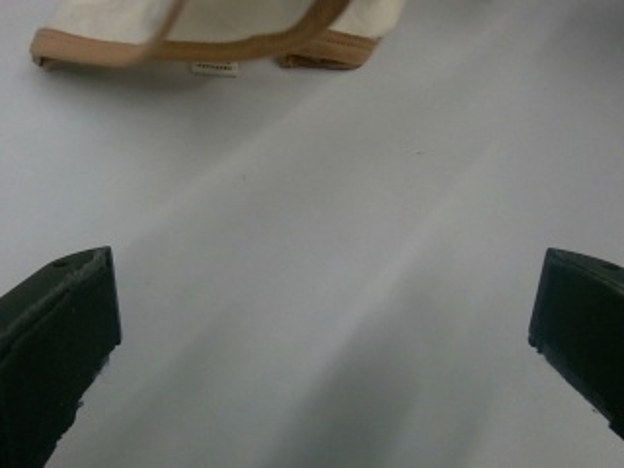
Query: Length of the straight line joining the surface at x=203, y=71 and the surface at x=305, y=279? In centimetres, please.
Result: approximately 10.6 centimetres
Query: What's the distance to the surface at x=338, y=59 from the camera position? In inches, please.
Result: approximately 7.7 inches
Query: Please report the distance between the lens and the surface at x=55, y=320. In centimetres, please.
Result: approximately 6.4 centimetres
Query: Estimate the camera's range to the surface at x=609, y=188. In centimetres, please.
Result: approximately 19.4 centimetres
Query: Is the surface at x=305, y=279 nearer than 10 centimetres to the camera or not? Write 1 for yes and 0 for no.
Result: 0
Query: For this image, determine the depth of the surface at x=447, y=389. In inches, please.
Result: approximately 5.2 inches
